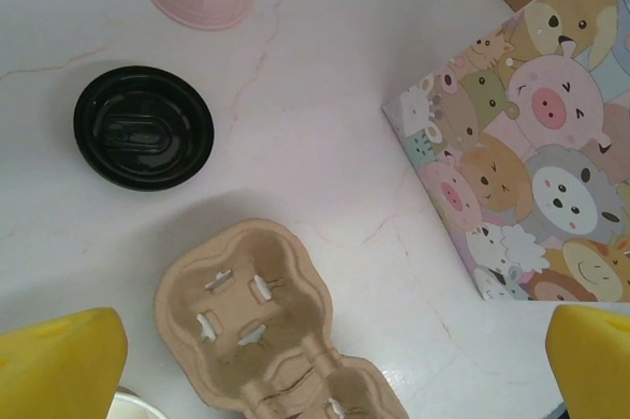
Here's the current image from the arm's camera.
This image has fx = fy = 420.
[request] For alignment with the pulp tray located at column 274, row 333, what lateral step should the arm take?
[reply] left: 41 mm
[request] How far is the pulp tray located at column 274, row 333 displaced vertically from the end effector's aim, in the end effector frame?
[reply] down: 160 mm
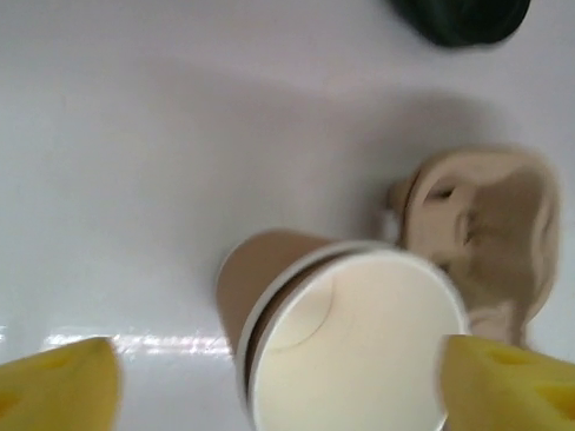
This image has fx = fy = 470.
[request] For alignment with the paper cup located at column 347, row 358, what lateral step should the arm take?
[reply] right: 32 mm
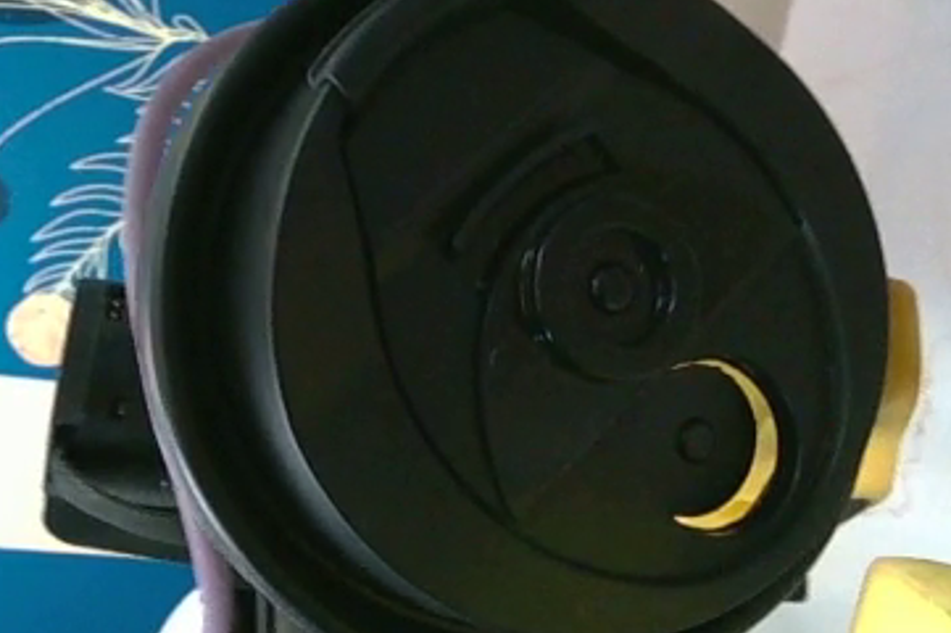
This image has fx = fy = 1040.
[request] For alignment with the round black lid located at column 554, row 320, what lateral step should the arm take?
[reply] right: 16 mm
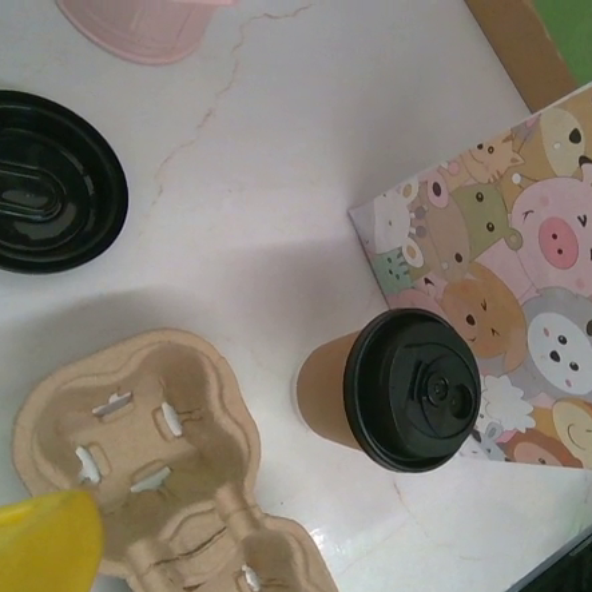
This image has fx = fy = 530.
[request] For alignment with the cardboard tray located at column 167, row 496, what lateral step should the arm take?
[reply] left: 99 mm
